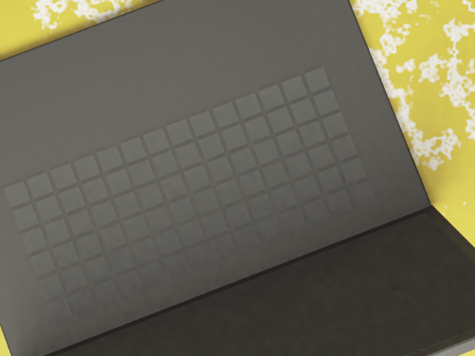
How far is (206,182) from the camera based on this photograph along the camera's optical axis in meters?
0.89

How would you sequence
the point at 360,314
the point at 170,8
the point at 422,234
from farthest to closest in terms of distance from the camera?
the point at 170,8 > the point at 422,234 > the point at 360,314

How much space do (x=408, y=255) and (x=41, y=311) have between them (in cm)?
28.0

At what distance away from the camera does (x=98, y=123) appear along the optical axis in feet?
2.92

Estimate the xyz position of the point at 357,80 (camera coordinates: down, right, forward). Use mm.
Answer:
(-76, 93, 894)

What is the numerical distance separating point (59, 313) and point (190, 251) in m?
0.11

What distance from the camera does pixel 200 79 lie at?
894mm

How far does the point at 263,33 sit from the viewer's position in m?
0.90

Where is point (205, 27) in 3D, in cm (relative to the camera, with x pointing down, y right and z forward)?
(-11.7, -2.5, 89.8)

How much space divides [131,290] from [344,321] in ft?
0.63

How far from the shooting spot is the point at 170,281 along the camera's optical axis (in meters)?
0.88

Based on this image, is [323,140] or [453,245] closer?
[453,245]

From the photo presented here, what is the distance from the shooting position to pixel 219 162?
34.89 inches

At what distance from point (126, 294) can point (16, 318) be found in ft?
0.28

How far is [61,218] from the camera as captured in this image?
0.88 m

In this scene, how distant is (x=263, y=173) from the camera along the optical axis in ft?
2.90

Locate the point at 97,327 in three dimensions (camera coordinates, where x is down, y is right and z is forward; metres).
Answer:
(0.113, -0.106, 0.874)

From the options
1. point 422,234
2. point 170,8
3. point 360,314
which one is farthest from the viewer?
point 170,8

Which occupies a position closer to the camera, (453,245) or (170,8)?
(453,245)

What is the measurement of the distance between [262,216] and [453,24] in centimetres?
21.6

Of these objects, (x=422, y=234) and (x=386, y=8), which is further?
(x=386, y=8)

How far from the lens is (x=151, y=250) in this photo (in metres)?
0.88

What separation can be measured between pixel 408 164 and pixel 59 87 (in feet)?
0.91
